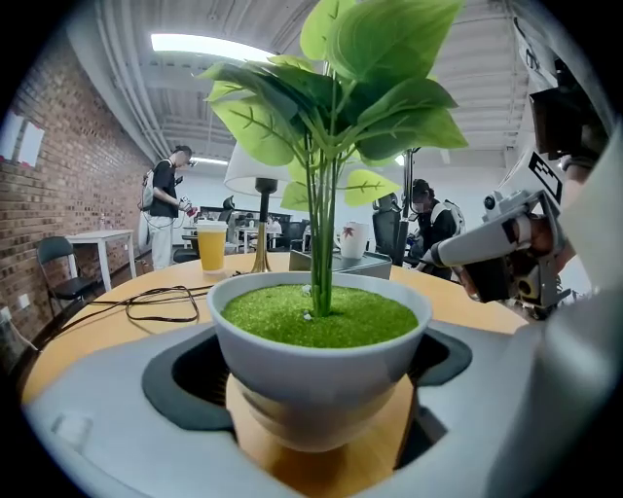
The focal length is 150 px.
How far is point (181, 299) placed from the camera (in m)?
0.198

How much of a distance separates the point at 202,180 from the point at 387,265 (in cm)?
541.2

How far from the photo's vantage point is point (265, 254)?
257mm

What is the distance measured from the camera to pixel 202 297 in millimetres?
221

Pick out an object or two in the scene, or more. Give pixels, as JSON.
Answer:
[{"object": "white pot", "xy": [321, 360]}]

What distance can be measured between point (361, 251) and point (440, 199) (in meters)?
3.650

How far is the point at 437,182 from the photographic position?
2.606 metres

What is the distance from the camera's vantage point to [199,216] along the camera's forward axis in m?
3.411

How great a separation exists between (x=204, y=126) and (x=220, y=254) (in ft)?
11.060

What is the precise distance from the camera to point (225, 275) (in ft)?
1.076

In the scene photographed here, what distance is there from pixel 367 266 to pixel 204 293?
322 millimetres

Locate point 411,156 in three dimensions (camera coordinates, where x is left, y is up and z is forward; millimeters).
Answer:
(-522, 499, 648)

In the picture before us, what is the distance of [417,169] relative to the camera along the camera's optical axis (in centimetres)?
289.9

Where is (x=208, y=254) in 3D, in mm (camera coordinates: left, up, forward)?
(256, -17, 313)

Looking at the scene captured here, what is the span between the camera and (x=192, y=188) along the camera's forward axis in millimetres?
3555
